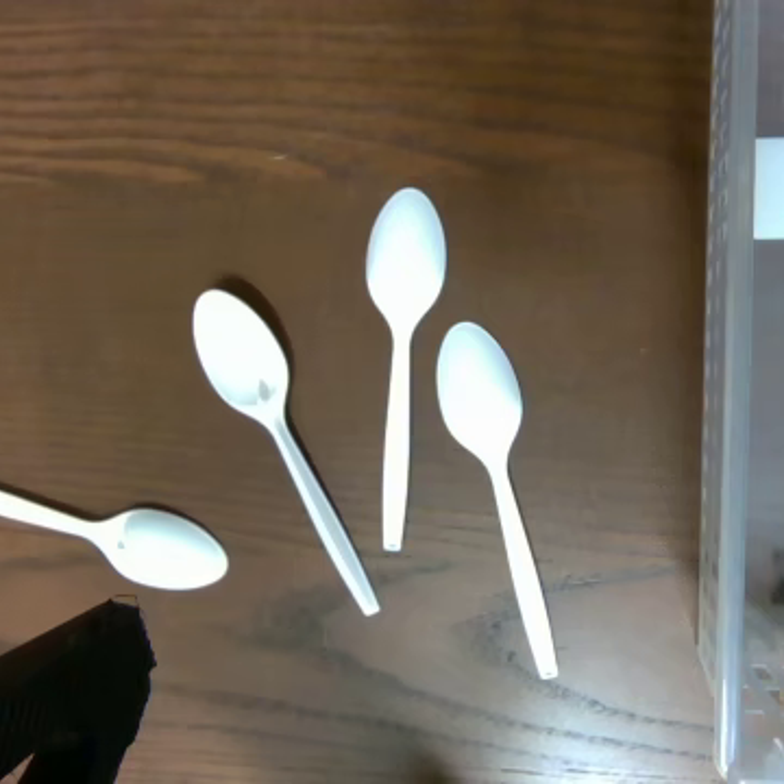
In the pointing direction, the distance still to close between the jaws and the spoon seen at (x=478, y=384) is 22.4 centimeters.
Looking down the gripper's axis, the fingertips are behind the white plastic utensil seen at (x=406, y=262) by 24.8 centimeters.
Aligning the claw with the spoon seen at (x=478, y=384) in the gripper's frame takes 0.4 centimeters to the right and 6.8 centimeters down.
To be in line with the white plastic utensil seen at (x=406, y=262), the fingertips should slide 3.0 centimeters to the left.
